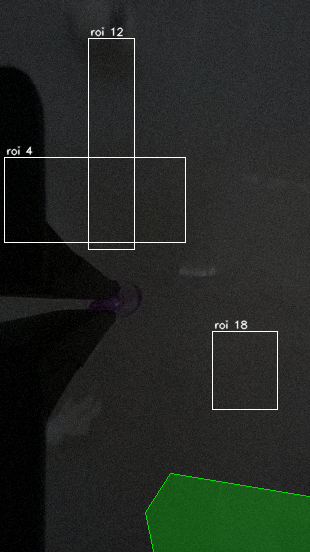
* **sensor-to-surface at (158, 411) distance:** 159 mm
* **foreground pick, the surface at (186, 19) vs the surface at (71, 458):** The surface at (186, 19)
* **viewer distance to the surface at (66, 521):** 175 mm
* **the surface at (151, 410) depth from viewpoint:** 159 mm
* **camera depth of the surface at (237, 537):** 171 mm
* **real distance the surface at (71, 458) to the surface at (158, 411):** 62 mm
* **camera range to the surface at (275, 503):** 166 mm
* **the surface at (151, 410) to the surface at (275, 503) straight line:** 95 mm
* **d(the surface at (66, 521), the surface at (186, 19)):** 284 mm
